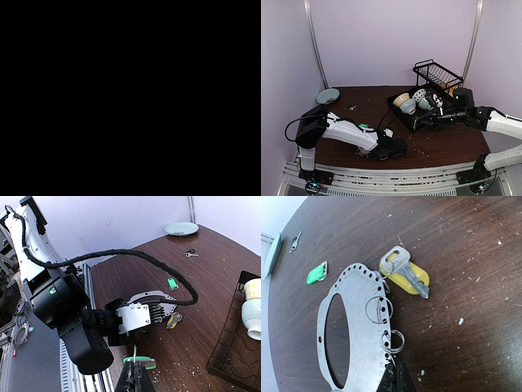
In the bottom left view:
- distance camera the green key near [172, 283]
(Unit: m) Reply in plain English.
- The depth of the green key near [172, 283] is 0.450 metres.
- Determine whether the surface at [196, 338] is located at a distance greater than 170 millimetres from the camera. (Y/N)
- Y
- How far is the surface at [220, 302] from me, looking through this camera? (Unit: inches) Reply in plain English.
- Looking through the camera, the surface at [220, 302] is about 13.6 inches away.
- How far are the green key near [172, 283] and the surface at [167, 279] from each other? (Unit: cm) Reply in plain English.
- The green key near [172, 283] and the surface at [167, 279] are 3.0 centimetres apart.
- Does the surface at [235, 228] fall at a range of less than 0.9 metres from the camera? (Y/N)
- Y
